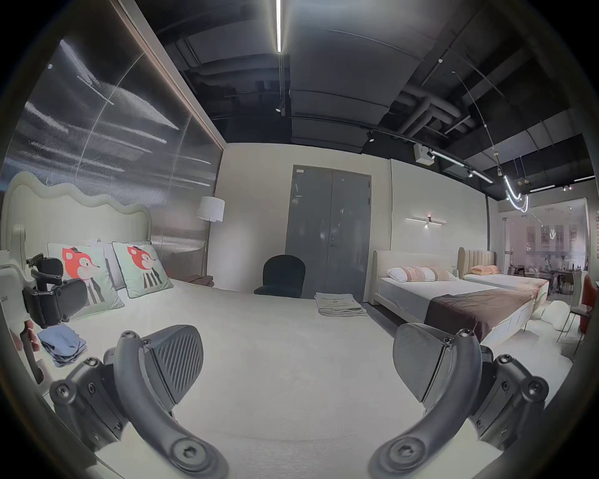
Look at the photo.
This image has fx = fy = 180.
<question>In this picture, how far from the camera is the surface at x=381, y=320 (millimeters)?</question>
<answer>2074</answer>
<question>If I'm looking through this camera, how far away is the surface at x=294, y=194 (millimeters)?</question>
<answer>2903</answer>
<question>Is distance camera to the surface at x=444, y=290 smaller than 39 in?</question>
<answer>nope</answer>
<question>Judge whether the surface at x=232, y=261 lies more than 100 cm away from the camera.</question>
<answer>yep</answer>
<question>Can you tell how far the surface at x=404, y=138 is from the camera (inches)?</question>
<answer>87.0</answer>
